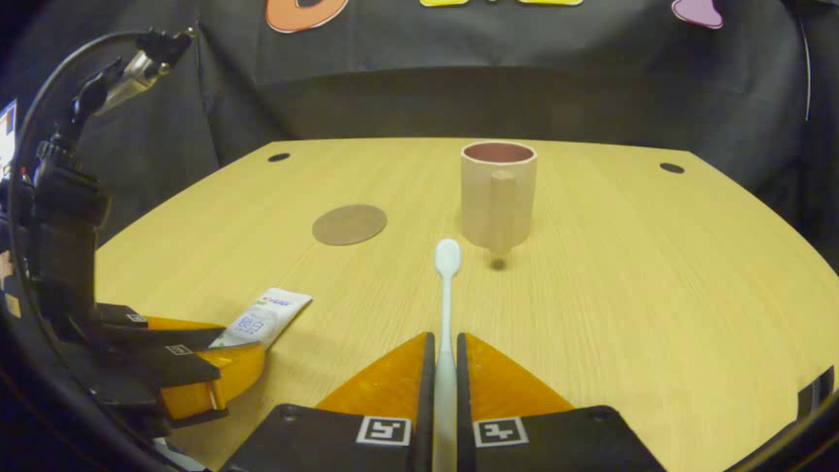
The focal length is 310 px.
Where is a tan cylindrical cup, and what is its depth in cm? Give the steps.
Position in the image: (485, 212)
Opposite edges: (462, 199), (533, 199)
Size in the image = 533 - 462 = 71 px
True size: about 6.9 cm
Distance = focal length * true size / size in the image = 310 * 6.9 / 71 = 30.1 cm
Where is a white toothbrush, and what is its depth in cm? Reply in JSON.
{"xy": [446, 251], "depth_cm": 20.0}
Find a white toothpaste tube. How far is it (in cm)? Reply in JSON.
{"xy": [263, 320], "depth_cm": 18.9}
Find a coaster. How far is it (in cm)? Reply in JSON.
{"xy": [354, 222], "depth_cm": 36.3}
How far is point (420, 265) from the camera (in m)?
0.289
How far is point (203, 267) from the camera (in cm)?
27.6
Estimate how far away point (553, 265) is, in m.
0.280
